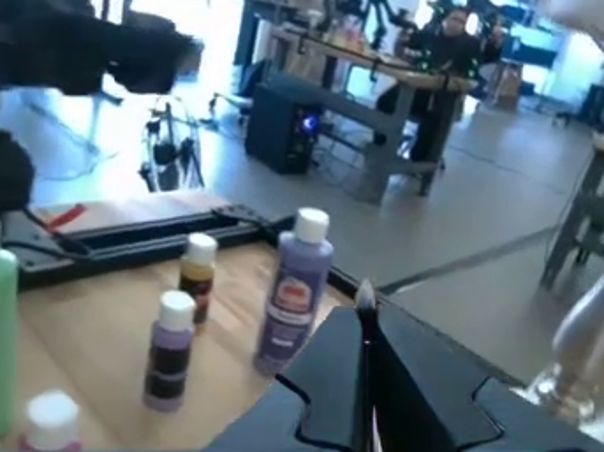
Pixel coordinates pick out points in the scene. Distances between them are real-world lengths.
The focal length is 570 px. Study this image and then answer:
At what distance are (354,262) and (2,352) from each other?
7.881ft

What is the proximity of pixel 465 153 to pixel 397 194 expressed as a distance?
1447mm

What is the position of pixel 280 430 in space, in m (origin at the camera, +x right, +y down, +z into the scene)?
(-0.002, 0.022, 0.062)

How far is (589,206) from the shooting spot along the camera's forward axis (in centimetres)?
280.6

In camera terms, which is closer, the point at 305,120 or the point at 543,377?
the point at 543,377

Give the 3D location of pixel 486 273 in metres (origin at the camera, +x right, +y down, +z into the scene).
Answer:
(0.974, 0.250, 2.980)

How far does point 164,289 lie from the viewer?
0.637m

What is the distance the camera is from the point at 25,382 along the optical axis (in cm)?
46.8

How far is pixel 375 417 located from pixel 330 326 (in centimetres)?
1.8

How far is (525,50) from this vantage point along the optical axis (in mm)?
4782

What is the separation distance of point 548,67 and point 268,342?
194.17 inches

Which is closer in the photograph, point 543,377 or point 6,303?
point 6,303

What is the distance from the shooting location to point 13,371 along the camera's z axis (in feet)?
1.340

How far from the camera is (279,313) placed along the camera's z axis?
51.5 centimetres

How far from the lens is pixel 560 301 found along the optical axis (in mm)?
2875

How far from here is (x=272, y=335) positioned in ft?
1.720
